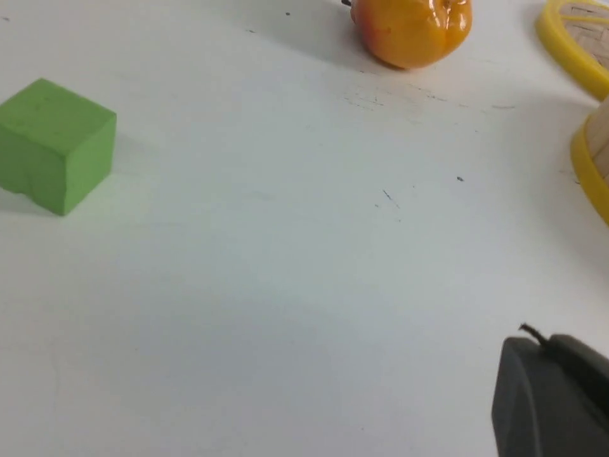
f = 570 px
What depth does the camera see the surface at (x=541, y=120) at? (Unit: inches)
about 17.4 in
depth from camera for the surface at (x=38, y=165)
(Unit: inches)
about 8.6 in
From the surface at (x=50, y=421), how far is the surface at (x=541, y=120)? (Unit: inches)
about 15.6 in
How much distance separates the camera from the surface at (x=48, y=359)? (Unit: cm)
about 19.6 cm
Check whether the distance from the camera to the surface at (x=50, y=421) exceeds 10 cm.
yes
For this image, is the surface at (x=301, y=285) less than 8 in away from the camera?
no
